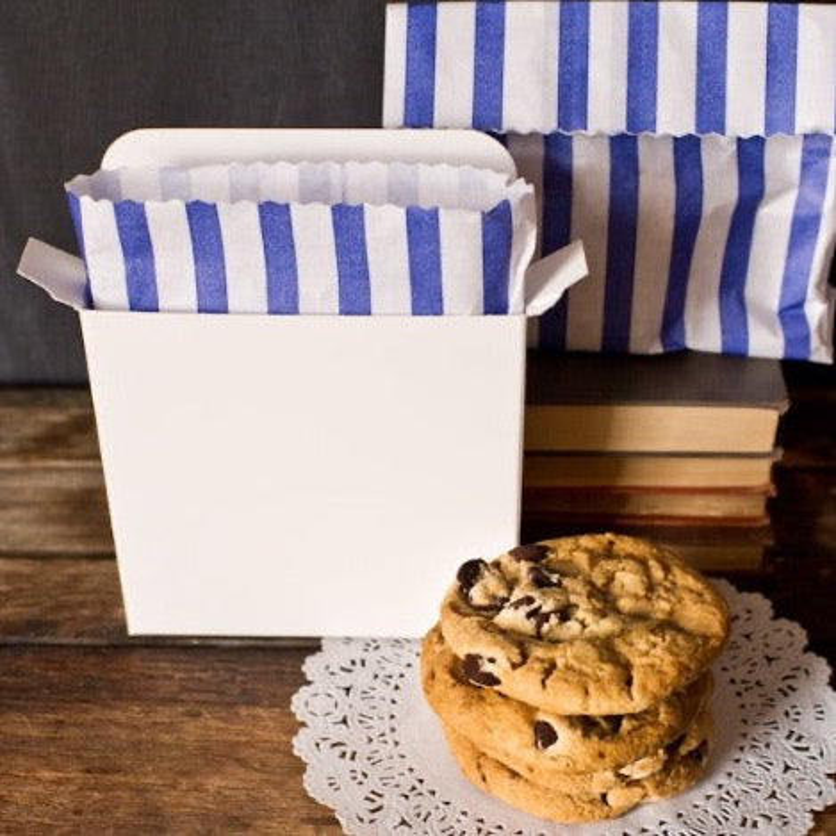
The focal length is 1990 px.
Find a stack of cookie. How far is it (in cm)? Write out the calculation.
Location: (576, 674)
Opposite edges: (430, 699), (722, 646)
Span in the image = √((722 - 430)² + (699 - 646)²) = 297 px
True span ≈ 7.8 cm
Depth = focal length × true span / span in the image = 1990 × 7.8 / 297 = 52.3 cm
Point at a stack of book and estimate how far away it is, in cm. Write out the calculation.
Location: (653, 444)
Opposite edges: (526, 434), (778, 453)
Span in the image = √((778 - 526)² + (453 - 434)²) = 253 px
True span ≈ 7.9 cm
Depth = focal length × true span / span in the image = 1990 × 7.9 / 253 = 62.1 cm
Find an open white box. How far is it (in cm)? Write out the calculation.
Location: (303, 437)
Opposite edges: (293, 633), (314, 131)
Span in the image = √((314 - 293)² + (633 - 131)²) = 502 px
True span ≈ 14.3 cm
Depth = focal length × true span / span in the image = 1990 × 14.3 / 502 = 56.7 cm
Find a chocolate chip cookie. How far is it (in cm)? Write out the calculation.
Location: (583, 624)
Opposite edges: (441, 621), (726, 628)
Span in the image = √((726 - 441)² + (628 - 621)²) = 285 px
True span ≈ 7.5 cm
Depth = focal length × true span / span in the image = 1990 × 7.5 / 285 = 52.4 cm
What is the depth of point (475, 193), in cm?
56.3
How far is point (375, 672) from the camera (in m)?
0.579
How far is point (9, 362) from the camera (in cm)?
73.1
